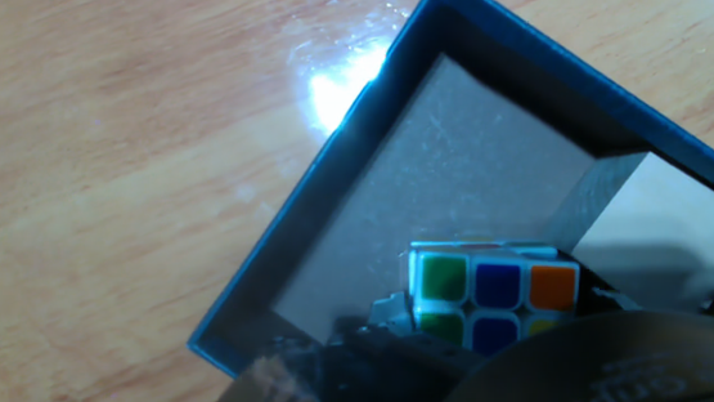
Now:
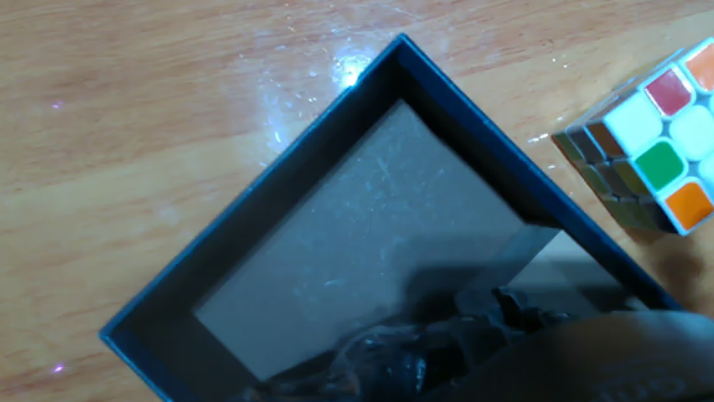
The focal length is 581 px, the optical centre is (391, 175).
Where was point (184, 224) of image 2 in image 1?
[260, 199]
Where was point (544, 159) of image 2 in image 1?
[630, 78]
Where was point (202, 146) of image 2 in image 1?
[267, 116]
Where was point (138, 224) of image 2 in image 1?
[213, 205]
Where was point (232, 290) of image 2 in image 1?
[319, 260]
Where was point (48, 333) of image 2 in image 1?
[138, 328]
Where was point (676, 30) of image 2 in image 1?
out of view
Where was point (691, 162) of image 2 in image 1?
out of view
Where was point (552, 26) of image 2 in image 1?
out of view
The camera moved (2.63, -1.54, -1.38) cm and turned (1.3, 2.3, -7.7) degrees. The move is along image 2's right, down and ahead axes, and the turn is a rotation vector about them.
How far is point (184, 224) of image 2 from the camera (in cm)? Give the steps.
Match in image 1: (260, 199)
Lens distortion: small
Corrected for the turn = (260, 199) rotated by (-1.3, -2.3, 7.7) degrees = (232, 193)
Parallax in x = 232 − 184 = 48 px
Pixels from centre = 232 − 391 = -159 px
Depth = (focal length × move right − pixels from centre × move ahead) ÷ parallax = (581 × 2.63 − (-159) × (-1.38)) ÷ 48 = (1528.03 − 219.42) ÷ 48 = 1308.61 ÷ 48 = 27.3 cm
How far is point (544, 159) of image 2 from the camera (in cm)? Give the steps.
Match in image 1: (630, 78)
Lens distortion: small
Corrected for the turn = (630, 78) rotated by (-1.3, -2.3, 7.7) degrees = (612, 124)
Parallax in x = 612 − 544 = 68 px
Pixels from centre = 612 − 391 = 221 px
Depth = (focal length × move right − pixels from centre × move ahead) ÷ parallax = (581 × 2.63 − 221 × (-1.38)) ÷ 68 = (1528.03 − (-304.98)) ÷ 68 = 1833.01 ÷ 68 = 27.0 cm
